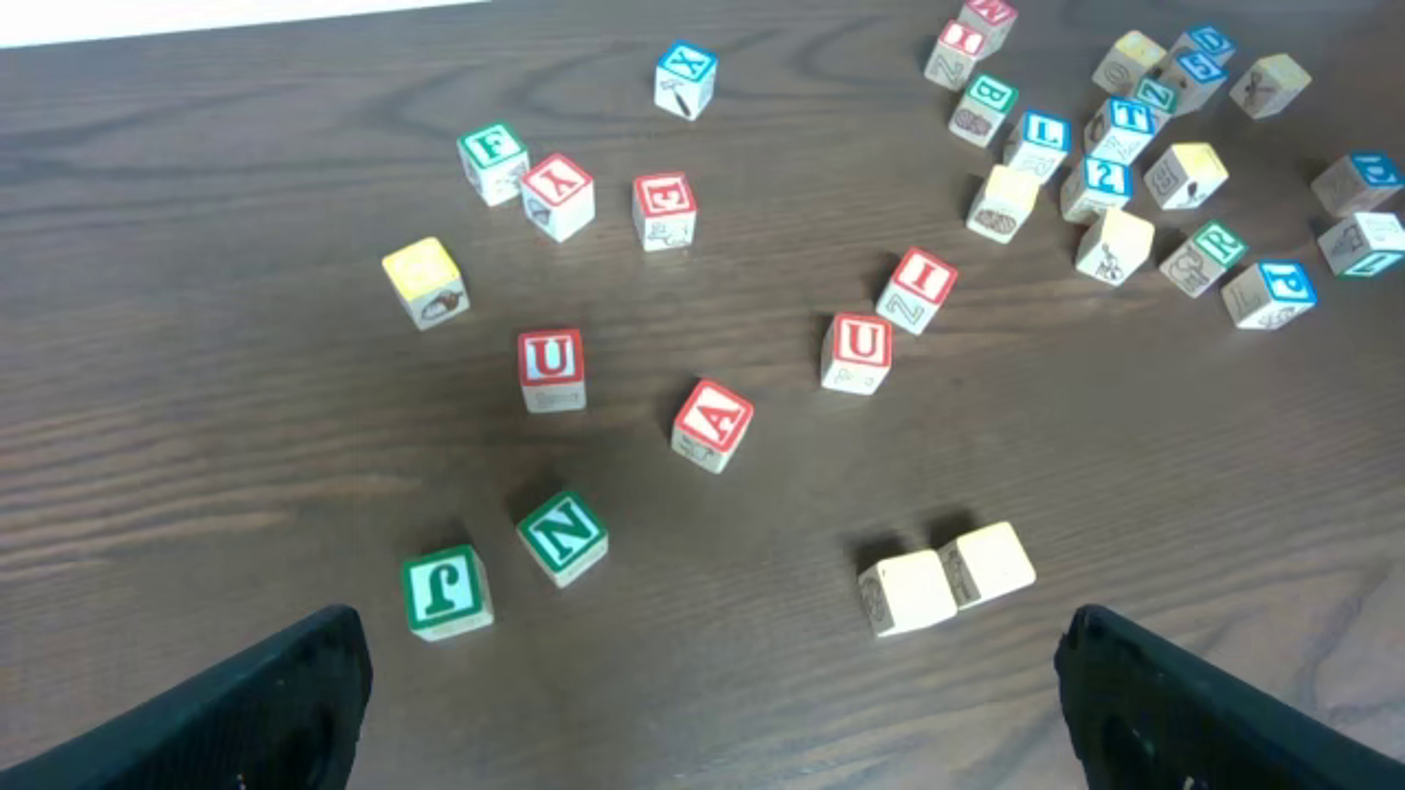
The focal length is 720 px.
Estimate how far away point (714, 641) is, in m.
0.327
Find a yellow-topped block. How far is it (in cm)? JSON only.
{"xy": [422, 271], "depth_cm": 36.2}
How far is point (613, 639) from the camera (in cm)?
32.3
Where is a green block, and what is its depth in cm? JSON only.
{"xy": [563, 534], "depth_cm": 31.1}
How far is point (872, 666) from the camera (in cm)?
33.0
